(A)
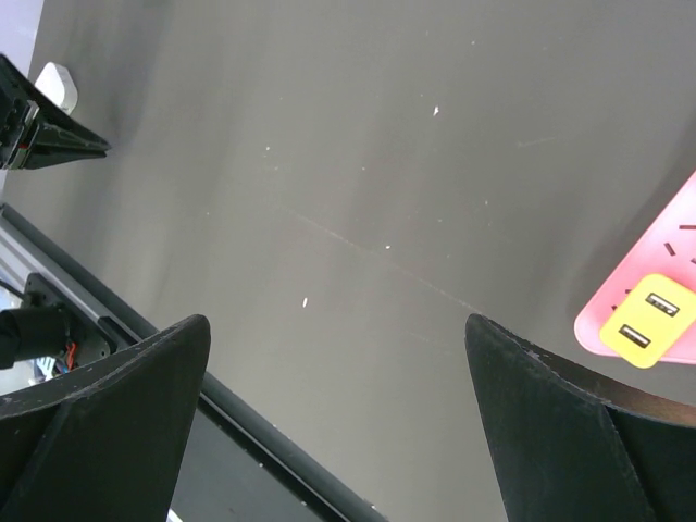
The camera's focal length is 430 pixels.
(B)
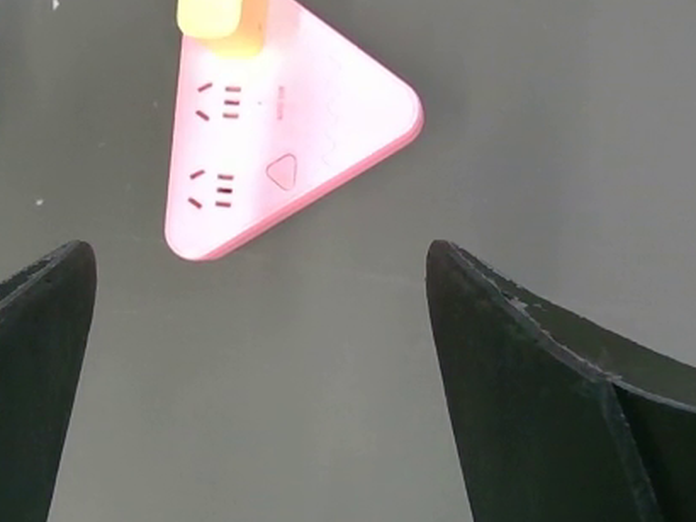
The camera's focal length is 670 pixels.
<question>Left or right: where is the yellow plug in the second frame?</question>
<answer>Left</answer>
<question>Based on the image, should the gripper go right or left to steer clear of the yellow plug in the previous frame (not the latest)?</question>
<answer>Left</answer>
